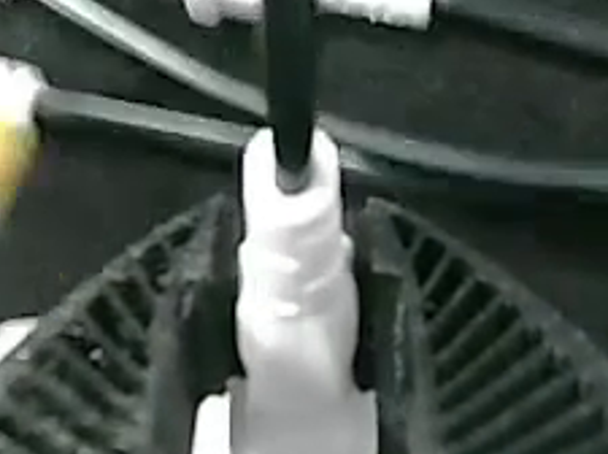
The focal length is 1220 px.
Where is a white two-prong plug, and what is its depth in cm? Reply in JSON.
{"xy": [285, 309], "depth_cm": 11.6}
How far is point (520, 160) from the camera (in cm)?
18.0
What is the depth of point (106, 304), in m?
0.112
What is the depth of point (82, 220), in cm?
19.0
